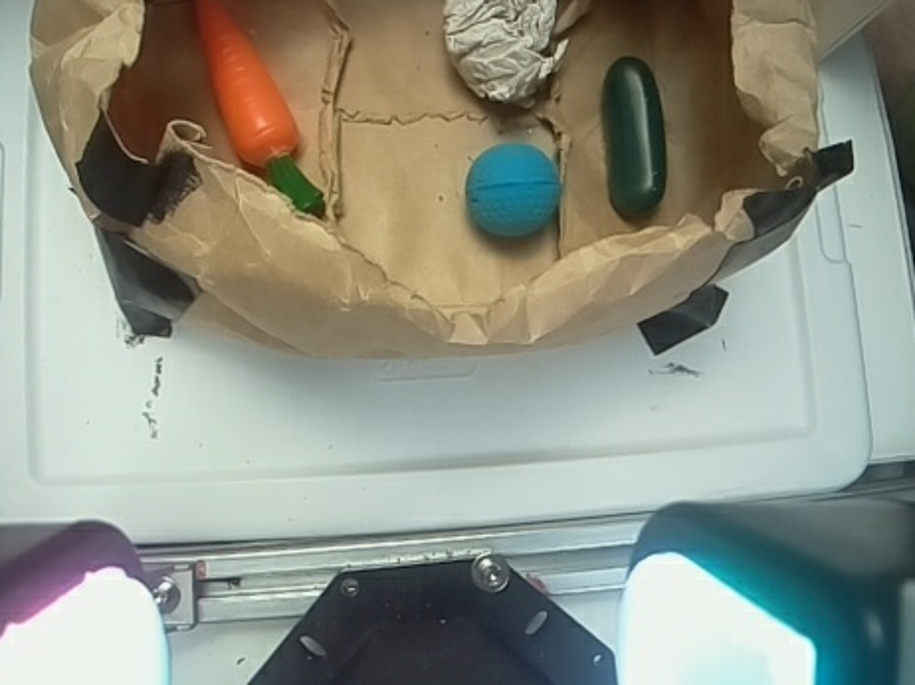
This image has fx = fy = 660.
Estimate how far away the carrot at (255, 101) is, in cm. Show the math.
Physical span ≈ 2.9 cm
Edge pixels: (220, 116), (280, 91)
Span in the image = √((280 - 220)² + (116 - 91)²) = 65 px
Distance = focal length × physical span / span in the image = 660 × 2.9 / 65 = 29.4 cm
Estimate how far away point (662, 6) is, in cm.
29.1
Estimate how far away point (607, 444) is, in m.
0.288
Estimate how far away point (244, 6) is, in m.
0.303
